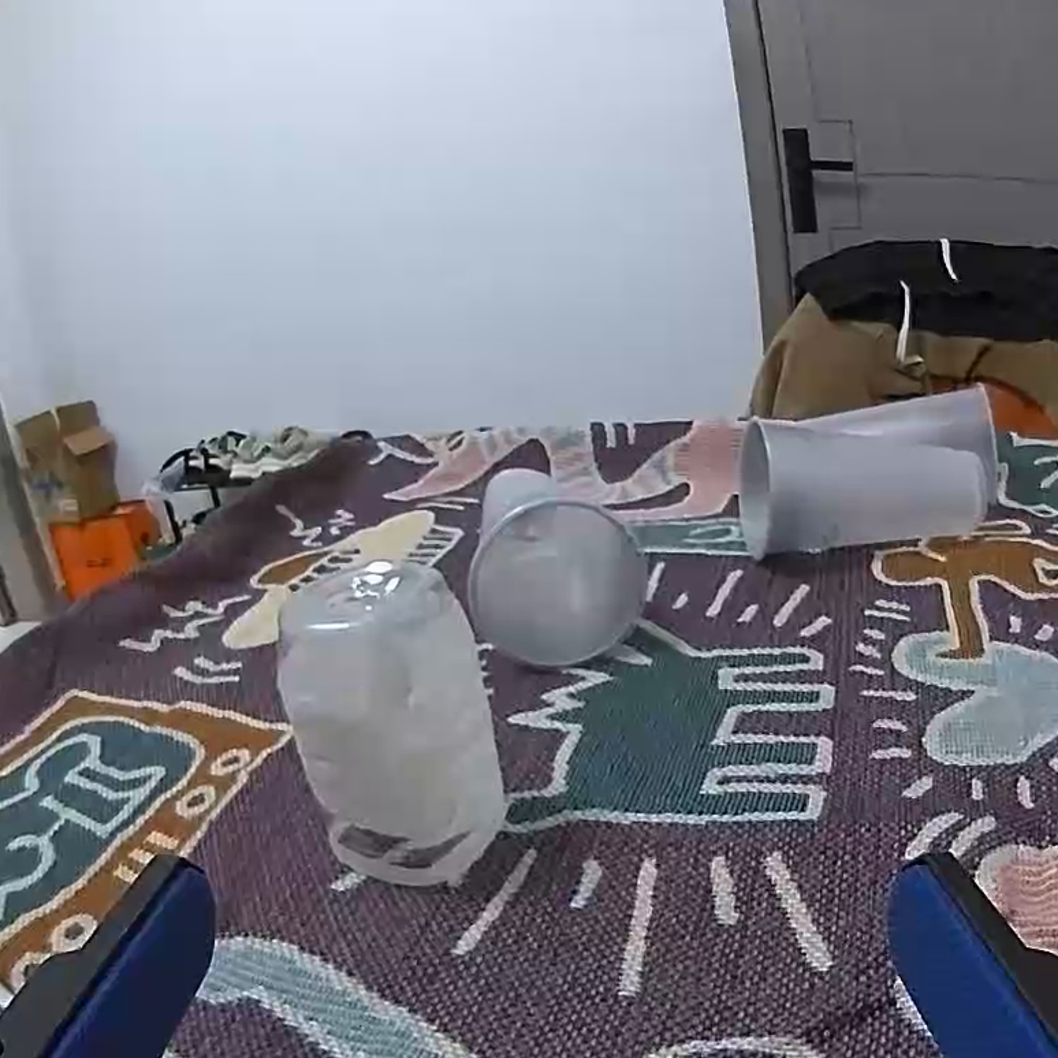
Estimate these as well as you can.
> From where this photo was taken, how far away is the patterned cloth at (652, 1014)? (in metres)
0.227 m
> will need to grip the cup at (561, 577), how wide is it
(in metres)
0.084 m
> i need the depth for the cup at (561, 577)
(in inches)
15.9 in
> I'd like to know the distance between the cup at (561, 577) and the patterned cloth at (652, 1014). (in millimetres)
225 mm
